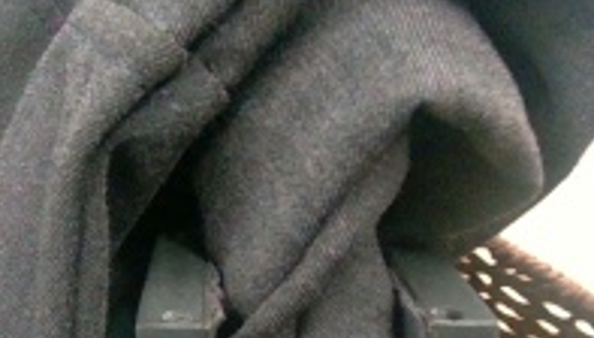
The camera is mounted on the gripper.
What's the camera's distance to point <586, 233> in centimeters? Spell it out.
Forty-two centimetres.
I want to know how far point <429, 327> is from the camera. Answer in centimeters. Spell it out.
Eight centimetres.
distance from camera to point <550, 324> in centimeters? Spell it out.
Twenty-six centimetres.
What's the depth of point <91, 161> in this frame in centimeters? Spell it out.
Eight centimetres.
Give me the depth of point <25, 324>. Answer in centimeters. Spell it out.
Eight centimetres.
